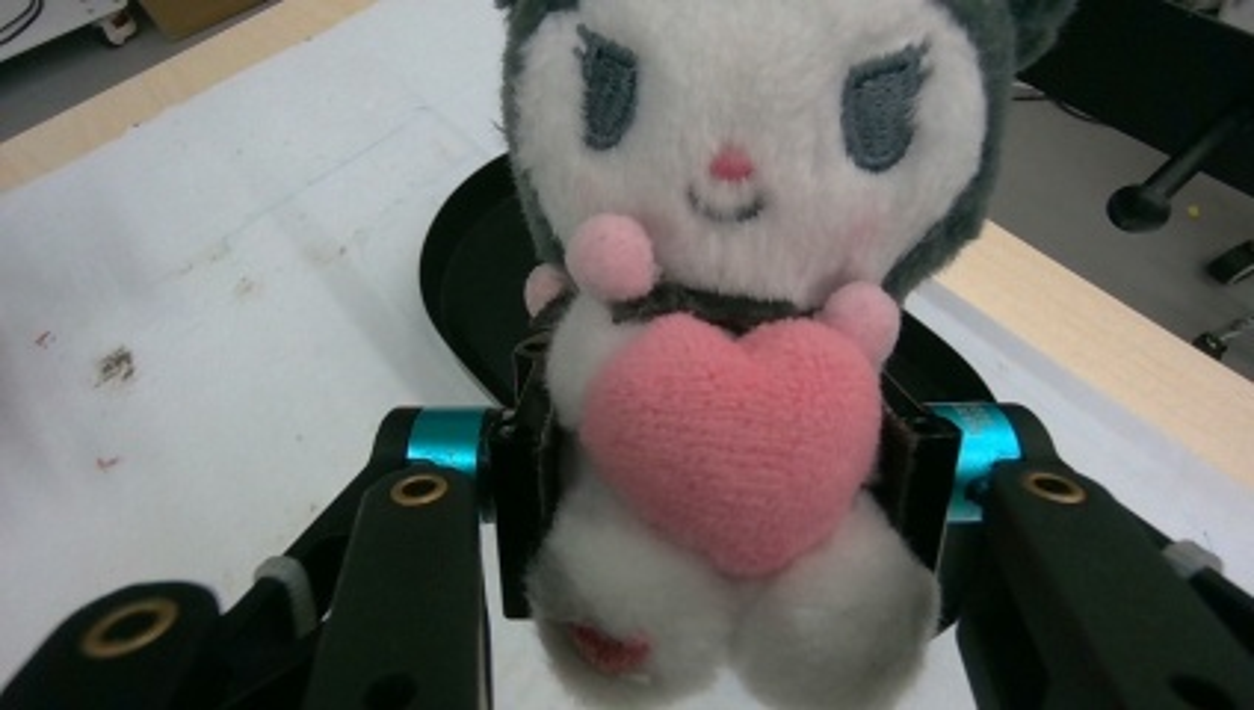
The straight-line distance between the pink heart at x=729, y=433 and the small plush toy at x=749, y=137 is 3.0 cm.
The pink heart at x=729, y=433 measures 2.9 cm across.
